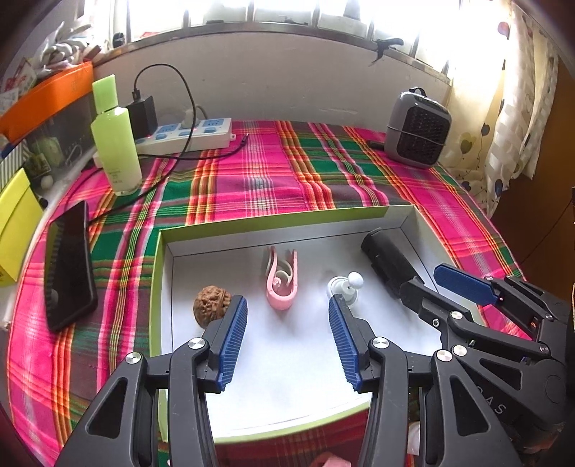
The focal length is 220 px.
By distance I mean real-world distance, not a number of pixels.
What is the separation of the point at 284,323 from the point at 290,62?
49.9 centimetres

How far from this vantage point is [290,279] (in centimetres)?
15.9

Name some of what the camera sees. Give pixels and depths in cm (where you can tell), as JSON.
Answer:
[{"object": "pink clip", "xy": [282, 283], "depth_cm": 15.8}, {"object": "dark phone", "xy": [68, 266]}, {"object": "brown walnut", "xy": [212, 305], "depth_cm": 13.0}, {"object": "black bike light", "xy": [388, 258], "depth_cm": 16.7}, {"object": "charger", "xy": [142, 118], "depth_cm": 24.9}, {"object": "green bottle", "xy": [116, 143], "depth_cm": 17.5}]

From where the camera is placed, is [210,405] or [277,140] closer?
[210,405]

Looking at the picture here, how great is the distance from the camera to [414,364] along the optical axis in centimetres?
6.3

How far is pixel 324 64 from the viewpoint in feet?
1.217

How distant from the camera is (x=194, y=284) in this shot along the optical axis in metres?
0.162

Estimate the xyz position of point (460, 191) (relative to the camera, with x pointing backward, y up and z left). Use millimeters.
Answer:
(-324, 102, -337)

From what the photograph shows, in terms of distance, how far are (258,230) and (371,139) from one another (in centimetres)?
35.1

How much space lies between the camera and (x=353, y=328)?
8.6 centimetres

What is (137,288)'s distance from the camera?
15.2cm

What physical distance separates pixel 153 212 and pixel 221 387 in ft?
0.674

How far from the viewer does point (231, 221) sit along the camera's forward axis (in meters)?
0.161

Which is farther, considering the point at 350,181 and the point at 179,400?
the point at 350,181

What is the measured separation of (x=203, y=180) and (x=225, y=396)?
223 mm

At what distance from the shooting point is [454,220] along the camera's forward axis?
0.854ft

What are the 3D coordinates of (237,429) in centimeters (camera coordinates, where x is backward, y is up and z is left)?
(-10.1, -11.7, 3.1)

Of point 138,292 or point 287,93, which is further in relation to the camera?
point 287,93
